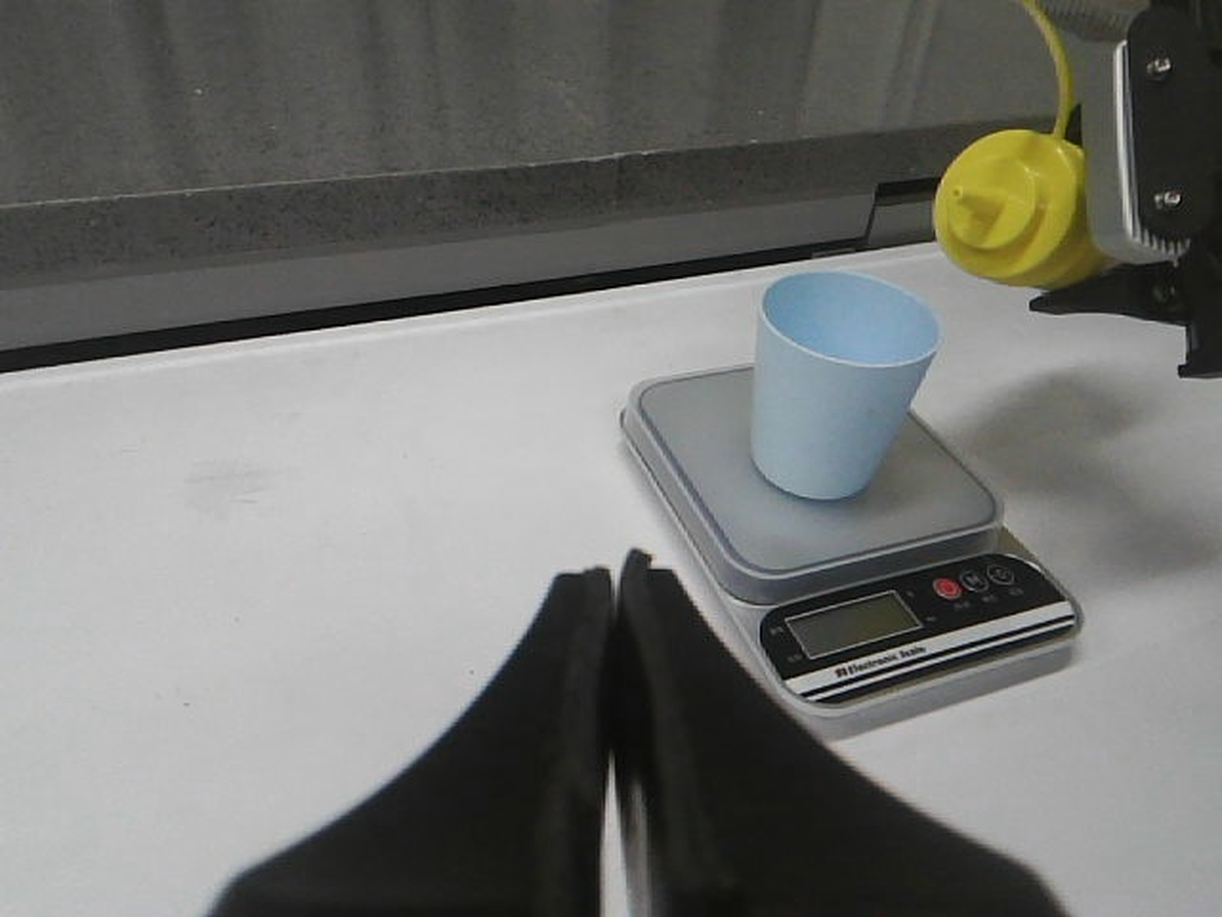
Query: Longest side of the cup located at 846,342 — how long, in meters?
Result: approximately 0.100 meters
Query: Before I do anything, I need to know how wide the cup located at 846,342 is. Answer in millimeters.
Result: approximately 67 millimeters
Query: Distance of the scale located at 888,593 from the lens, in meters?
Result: approximately 0.400 meters
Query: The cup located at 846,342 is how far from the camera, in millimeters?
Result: approximately 429 millimeters
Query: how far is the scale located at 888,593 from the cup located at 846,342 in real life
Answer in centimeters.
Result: approximately 11.3 centimeters
